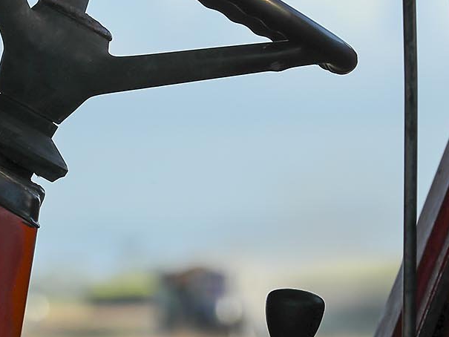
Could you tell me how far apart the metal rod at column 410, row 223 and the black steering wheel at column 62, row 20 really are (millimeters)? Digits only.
316
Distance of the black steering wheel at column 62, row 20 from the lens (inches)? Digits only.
67.7
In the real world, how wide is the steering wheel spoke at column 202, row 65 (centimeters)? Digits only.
2.5
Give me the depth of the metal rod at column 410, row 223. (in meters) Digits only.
1.772
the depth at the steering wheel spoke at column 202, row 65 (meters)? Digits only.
1.760
